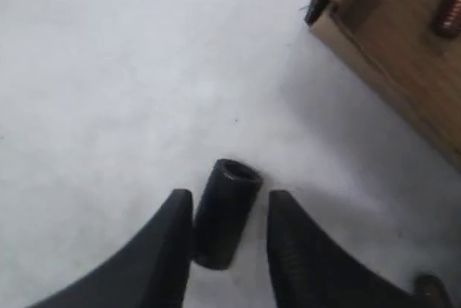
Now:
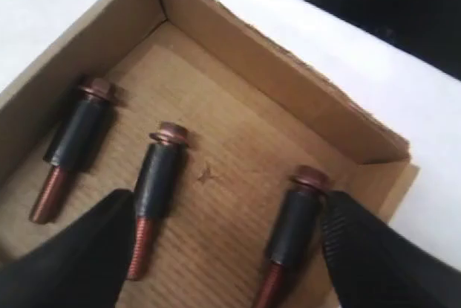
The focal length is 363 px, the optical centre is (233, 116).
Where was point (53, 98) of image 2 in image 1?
out of view
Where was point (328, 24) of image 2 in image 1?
out of view
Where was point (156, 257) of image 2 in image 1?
out of view
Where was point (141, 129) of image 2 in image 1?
out of view
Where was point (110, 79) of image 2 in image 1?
out of view
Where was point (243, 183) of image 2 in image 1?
out of view
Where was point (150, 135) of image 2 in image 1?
out of view
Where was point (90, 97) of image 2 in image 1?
out of view
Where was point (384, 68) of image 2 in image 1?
out of view
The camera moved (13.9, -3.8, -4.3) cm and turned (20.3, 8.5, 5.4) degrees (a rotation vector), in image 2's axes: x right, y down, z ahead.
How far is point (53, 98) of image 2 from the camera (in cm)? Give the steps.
Match in image 1: out of view, so can't triangulate
Depth ≈ 17.5 cm
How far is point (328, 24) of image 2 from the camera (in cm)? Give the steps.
Match in image 1: out of view, so can't triangulate
Depth ≈ 22.0 cm
